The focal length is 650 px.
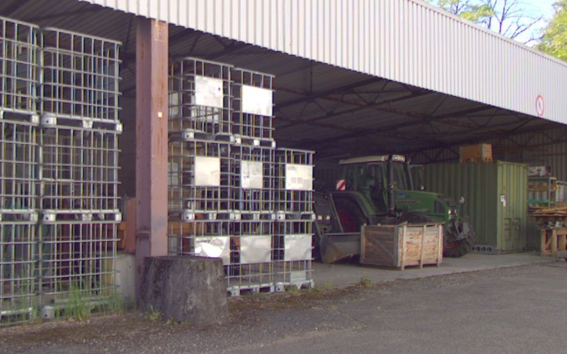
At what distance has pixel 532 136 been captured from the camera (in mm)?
32719

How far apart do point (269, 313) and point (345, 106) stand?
55.2 ft

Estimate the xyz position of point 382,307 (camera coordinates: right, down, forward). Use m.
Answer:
(1.38, 1.82, 9.75)

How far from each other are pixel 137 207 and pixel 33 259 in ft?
5.49

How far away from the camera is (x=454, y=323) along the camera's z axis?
8.63 meters

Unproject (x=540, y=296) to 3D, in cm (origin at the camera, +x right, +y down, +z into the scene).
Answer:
(399, 187, 1140)

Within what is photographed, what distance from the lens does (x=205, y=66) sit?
9.60 m

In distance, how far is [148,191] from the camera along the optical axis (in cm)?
896

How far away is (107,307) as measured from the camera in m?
7.95

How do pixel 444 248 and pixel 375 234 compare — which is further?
pixel 444 248

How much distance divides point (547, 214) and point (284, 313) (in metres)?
16.8

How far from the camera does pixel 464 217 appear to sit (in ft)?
64.3

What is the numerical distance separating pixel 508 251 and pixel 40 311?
58.6ft

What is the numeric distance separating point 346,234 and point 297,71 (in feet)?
15.9

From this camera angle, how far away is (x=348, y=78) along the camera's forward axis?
2074 cm

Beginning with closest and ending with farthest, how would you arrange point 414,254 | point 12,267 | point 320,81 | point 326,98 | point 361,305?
point 12,267
point 361,305
point 414,254
point 320,81
point 326,98

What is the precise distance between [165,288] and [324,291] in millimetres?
3686

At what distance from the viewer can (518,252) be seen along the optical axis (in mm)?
22236

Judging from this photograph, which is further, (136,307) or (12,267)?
(136,307)

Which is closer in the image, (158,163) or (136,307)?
(136,307)

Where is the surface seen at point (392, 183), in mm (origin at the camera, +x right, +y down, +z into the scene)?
(2954, 210, 19339)

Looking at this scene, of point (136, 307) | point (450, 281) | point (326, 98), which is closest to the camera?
point (136, 307)

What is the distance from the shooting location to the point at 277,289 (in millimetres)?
10772
